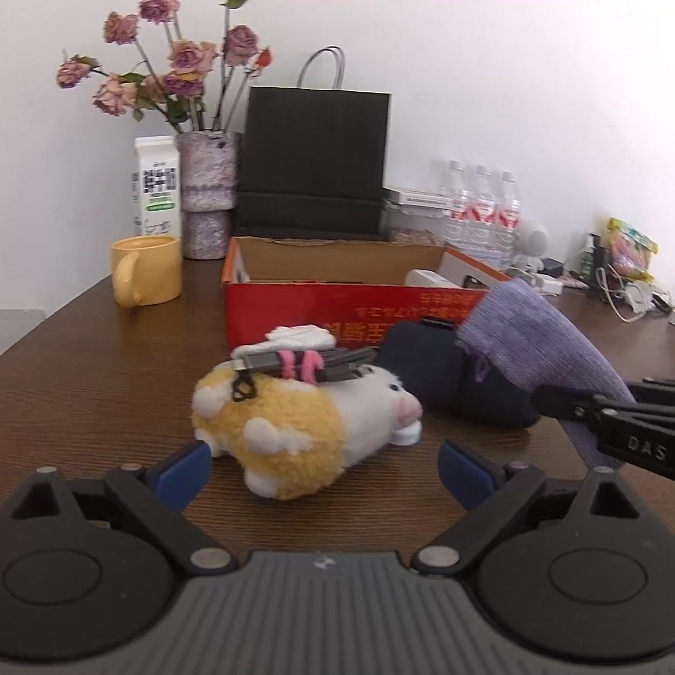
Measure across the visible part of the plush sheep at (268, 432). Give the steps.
True span ≈ 12.2 cm
Opposite edges: (195, 433), (395, 432)
Span in the image = sqrt((395 - 195)^2 + (433 - 432)^2) = 200 px
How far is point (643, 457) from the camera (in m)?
0.119
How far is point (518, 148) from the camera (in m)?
0.710
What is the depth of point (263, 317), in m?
0.346
